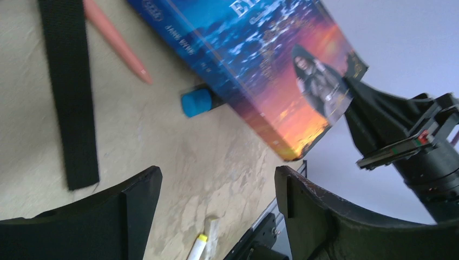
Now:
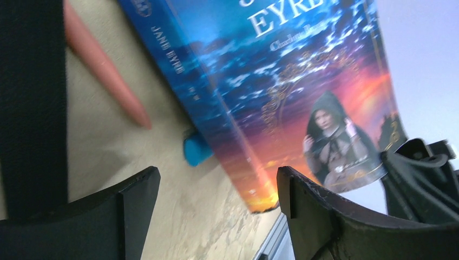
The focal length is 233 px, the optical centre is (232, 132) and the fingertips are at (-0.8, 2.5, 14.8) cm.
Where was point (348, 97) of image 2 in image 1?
[312, 45]
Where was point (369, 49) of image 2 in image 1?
[316, 11]
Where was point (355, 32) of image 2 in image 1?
[301, 3]
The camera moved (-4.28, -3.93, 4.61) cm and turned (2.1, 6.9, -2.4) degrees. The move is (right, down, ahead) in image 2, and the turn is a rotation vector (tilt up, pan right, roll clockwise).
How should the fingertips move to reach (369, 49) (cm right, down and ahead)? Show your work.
Match in image 1: (316, 11)
Lens distortion: small
Without the rotation = (316, 11) rotated by (-2.1, -6.9, 2.4) degrees = (289, 29)
Parallax in x = 289 - 369 = -80 px
Pixels from centre = 289 - 232 = 57 px
Depth = (focal length · move right - pixels from centre · move ahead) / parallax = (233 · (-4.28) - 57 · 4.61) / (-80) = (-997.24 - 262.77) / (-80) = -1260.01 / (-80) = 15.8 cm
Right of the camera = (x - centre x) · depth / focal length = (369 - 232) · 15.8 / 233 = 9.3 cm
Down from the camera = (y - centre y) · depth / focal length = (49 - 132) · 15.8 / 233 = -5.6 cm
Offset = (right, down, depth) - fingertips = (9.3, -5.6, 15.8) - (-0.8, 2.5, 14.8) = (10.1, -8.1, 1.0) cm
Is that point where the fingertips would close? no
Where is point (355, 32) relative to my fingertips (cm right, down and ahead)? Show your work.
Match in image 1: (301, 3)
Lens distortion: small
Without the rotation = (301, 3) rotated by (-2.1, -6.9, 2.4) degrees = (275, 20)
Parallax in x = 275 - 355 = -80 px
Pixels from centre = 275 - 232 = 43 px
Depth = (focal length · move right - pixels from centre · move ahead) / parallax = (233 · (-4.28) - 43 · 4.61) / (-80) = (-997.24 - 198.23) / (-80) = -1195.47 / (-80) = 14.9 cm
Right of the camera = (x - centre x) · depth / focal length = (355 - 232) · 14.9 / 233 = 7.9 cm
Down from the camera = (y - centre y) · depth / focal length = (32 - 132) · 14.9 / 233 = -6.4 cm
Offset = (right, down, depth) - fingertips = (7.9, -6.4, 14.9) - (-0.8, 2.5, 14.8) = (8.7, -8.9, 0.1) cm
Is that point where the fingertips would close? no
